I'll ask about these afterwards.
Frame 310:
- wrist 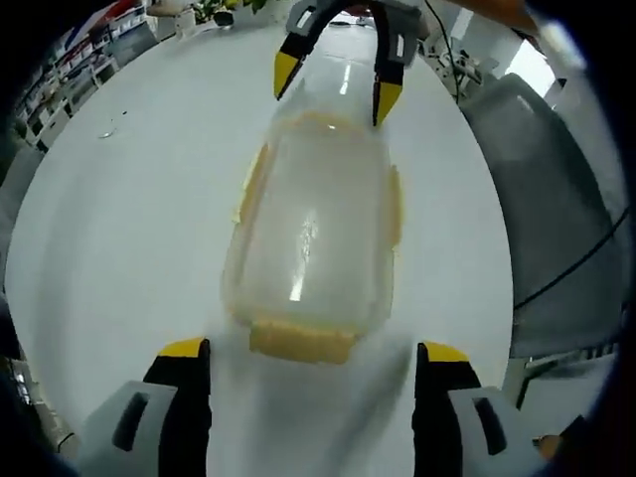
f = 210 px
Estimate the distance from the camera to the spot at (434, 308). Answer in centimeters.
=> Looks like 14.1 centimetres.
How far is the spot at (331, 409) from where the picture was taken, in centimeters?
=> Roughly 11.1 centimetres from the viewpoint.
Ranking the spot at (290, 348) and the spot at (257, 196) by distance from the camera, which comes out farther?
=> The spot at (257, 196) is further away.
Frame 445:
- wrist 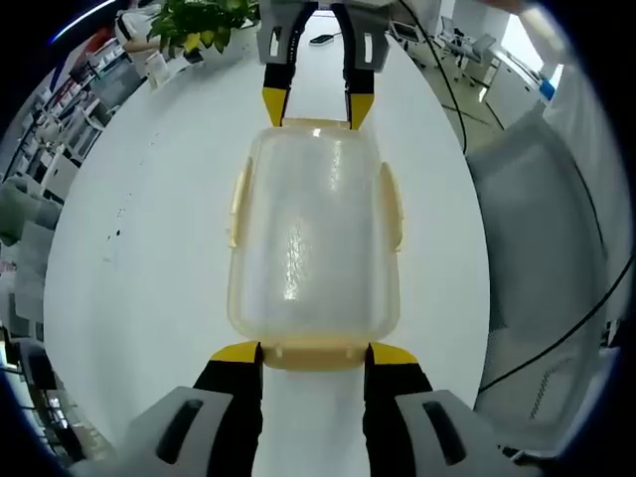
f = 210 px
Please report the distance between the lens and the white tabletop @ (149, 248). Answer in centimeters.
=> The camera is 24.7 centimetres from the white tabletop @ (149, 248).
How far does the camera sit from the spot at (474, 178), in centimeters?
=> Close to 25.6 centimetres.
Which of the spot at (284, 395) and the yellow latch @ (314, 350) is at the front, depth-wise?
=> the yellow latch @ (314, 350)
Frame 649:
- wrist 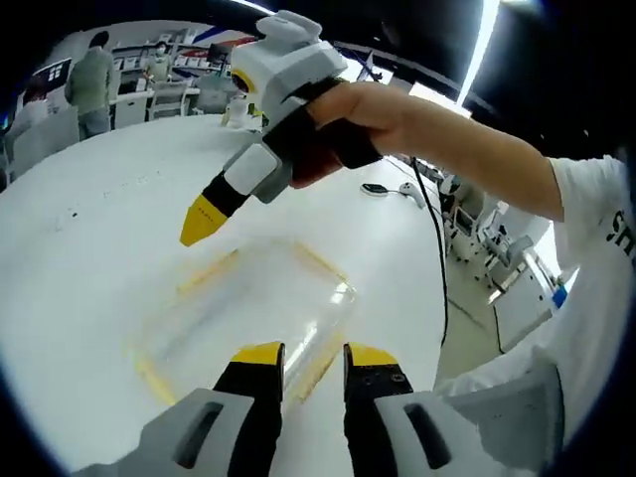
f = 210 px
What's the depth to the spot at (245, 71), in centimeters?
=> 10.8 centimetres or so.
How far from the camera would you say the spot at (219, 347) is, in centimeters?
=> It's 17.7 centimetres away.
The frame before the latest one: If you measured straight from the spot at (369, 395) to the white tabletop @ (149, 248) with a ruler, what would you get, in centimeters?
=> That's roughly 33.1 centimetres.
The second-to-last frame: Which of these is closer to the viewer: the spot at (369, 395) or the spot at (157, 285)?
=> The nearer one is the spot at (369, 395).
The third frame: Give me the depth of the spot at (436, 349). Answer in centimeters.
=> 25.4 centimetres or so.
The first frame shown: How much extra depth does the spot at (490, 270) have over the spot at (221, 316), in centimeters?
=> By about 3.0 centimetres.
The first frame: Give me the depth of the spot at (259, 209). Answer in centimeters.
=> Close to 15.4 centimetres.
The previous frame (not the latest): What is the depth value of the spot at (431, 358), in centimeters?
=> 18.5 centimetres.
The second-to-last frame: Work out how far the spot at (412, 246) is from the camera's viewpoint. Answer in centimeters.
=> I'd say 22.5 centimetres.
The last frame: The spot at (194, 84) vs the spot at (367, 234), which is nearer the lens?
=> The spot at (367, 234) is closest.
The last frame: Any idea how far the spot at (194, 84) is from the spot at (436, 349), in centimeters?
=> My estimate is 318.2 centimetres.
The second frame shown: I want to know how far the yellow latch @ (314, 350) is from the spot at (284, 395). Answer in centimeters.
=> About 12.7 centimetres.
